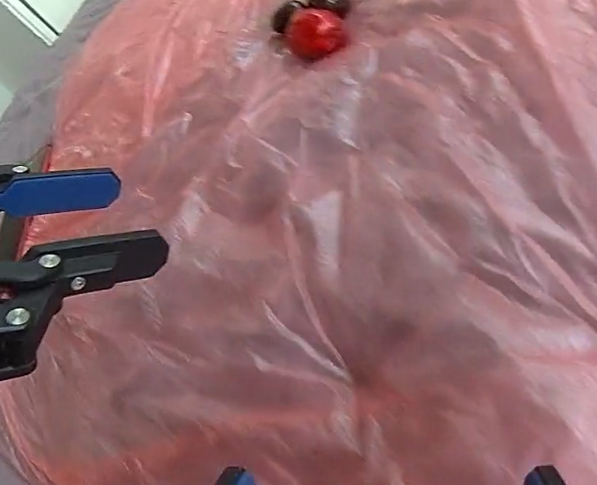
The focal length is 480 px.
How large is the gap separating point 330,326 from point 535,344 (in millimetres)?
82

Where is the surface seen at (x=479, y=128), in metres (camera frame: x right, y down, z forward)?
(0.078, -0.054, 0.200)

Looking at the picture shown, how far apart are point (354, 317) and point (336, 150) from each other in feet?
0.291

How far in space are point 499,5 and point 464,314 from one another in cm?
18.0

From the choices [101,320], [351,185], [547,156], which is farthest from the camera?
[101,320]

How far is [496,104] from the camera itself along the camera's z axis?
202mm

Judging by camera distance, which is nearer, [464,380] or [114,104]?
[464,380]

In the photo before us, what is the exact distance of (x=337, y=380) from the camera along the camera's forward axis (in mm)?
180

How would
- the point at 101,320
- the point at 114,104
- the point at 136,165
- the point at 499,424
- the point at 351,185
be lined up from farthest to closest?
the point at 114,104, the point at 136,165, the point at 101,320, the point at 351,185, the point at 499,424

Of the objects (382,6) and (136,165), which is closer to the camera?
(382,6)

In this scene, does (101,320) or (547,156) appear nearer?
(547,156)

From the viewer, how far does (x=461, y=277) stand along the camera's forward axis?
0.565 feet

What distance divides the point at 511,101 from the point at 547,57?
0.035 metres

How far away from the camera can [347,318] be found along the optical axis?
7.47 inches

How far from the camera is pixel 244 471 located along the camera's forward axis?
0.106m

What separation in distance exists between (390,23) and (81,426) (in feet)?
0.967

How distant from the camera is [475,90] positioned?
21.1 cm

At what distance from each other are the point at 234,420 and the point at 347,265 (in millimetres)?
81

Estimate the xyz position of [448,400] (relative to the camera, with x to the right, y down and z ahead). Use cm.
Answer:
(5.1, 5.3, 15.1)

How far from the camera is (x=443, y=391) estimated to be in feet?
0.505

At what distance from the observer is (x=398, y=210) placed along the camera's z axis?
20.1 cm

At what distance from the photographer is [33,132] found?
504mm

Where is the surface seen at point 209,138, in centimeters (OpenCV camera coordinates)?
(-5.7, -6.7, 29.7)
